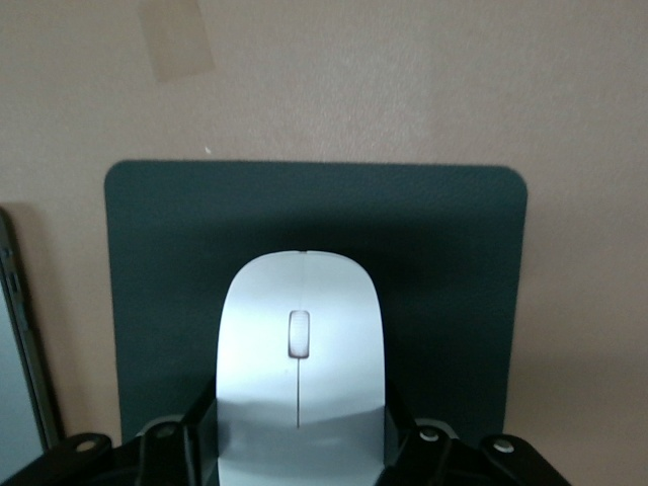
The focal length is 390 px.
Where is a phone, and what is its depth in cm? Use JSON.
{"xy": [30, 420], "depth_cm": 16.3}
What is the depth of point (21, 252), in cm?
16.4
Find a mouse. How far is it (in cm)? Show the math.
Location: (300, 353)
Opposite edges: (217, 368), (384, 368)
Size in the image = 384 - 217 = 167 px
Real size ≈ 5.9 cm
Distance from the camera = focal length * real size / size in the image = 390 * 5.9 / 167 = 13.8 cm
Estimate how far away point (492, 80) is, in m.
0.143
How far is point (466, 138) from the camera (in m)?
0.146
